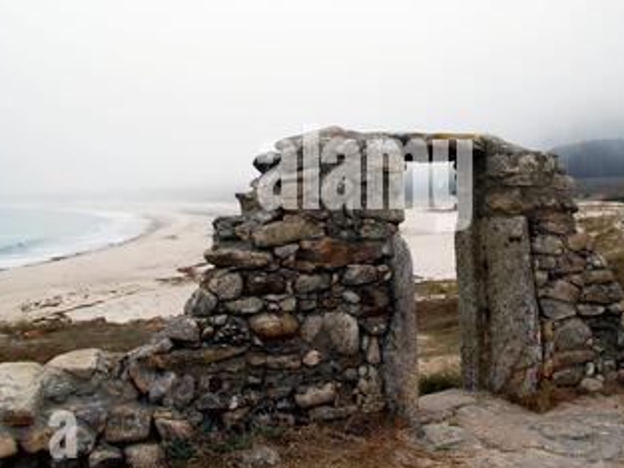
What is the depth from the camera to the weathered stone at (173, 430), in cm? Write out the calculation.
Opposite edges: (155, 428), (192, 428)
Actual span across the line of sight ≈ 30.5 cm
Span in the image = 192 - 155 = 37 px
Focal length ≈ 570 px
Depth = focal length · actual span / span in the image = 570 · 30.5 / 37 = 469.9 cm
